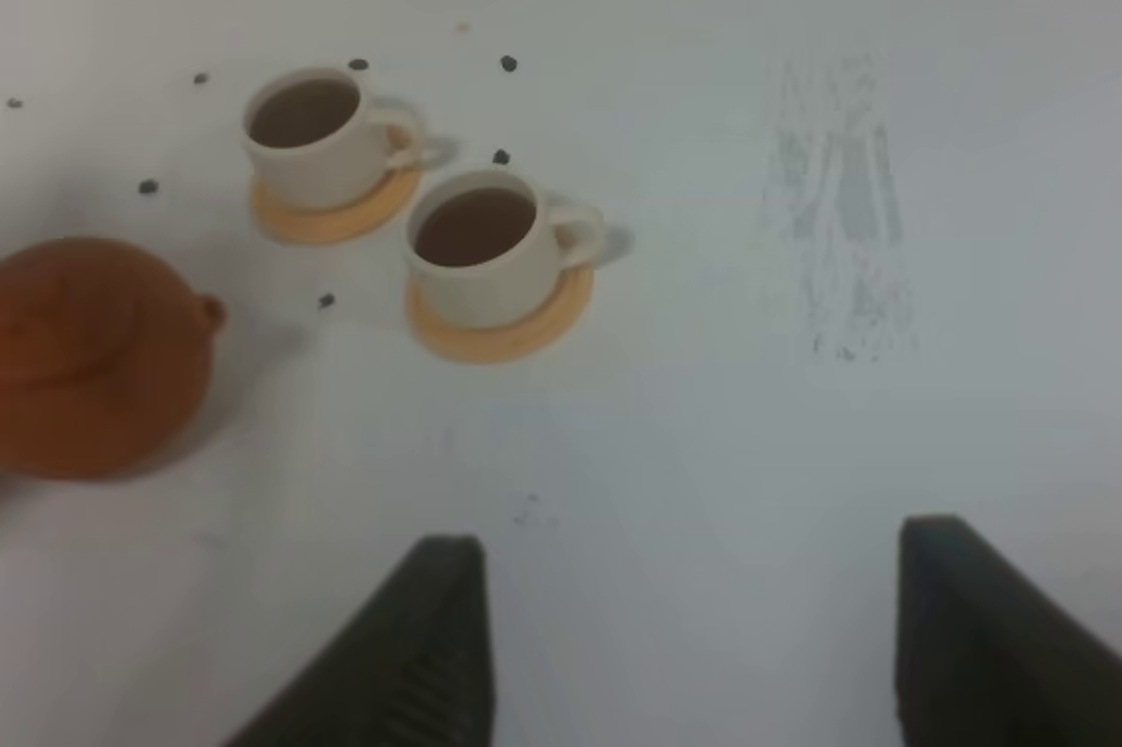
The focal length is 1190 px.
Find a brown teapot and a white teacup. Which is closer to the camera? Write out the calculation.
Brown teapot: pixel (104, 330), depth ≈ 37.8 cm
White teacup: pixel (497, 265), depth ≈ 42.1 cm
Comparison: 37.8 < 42.1
Answer: brown teapot
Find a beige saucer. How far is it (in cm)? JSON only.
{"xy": [288, 225], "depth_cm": 50.1}
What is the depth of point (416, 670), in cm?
9.1
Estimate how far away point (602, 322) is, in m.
0.452
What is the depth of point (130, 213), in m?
0.525
